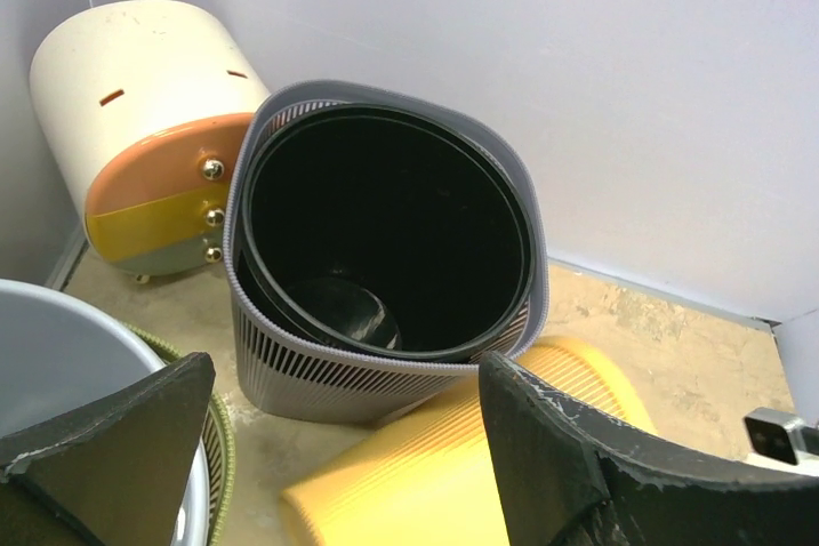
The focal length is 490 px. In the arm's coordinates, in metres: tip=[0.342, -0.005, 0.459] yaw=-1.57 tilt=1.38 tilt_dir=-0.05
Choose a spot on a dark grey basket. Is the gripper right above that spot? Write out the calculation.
Dark grey basket: pixel (310, 382)
Where the gripper would land: (243, 508)
Offset right in the picture ~ 0.027 m
Offset up in the picture ~ 0.073 m
Picture right, in the arm's axes = (cos(yaw), sin(yaw)) = (cos(-1.57), sin(-1.57)) = (0.001, -1.000)
Picture up, in the arm's axes = (-sin(yaw), cos(yaw)) = (1.000, 0.001)
Move = offset right * picture right + offset up * picture up = 0.027 * (0.001, -1.000) + 0.073 * (1.000, 0.001) = (0.073, -0.027) m
Target = tip + move = (0.342, -0.005) + (0.073, -0.027) = (0.415, -0.032) m
Length of the move = sqrt(0.073**2 + (-0.027)**2) = 0.078 m
Lined up (within 0.02 m)? 0.078 >= 0.02, so no
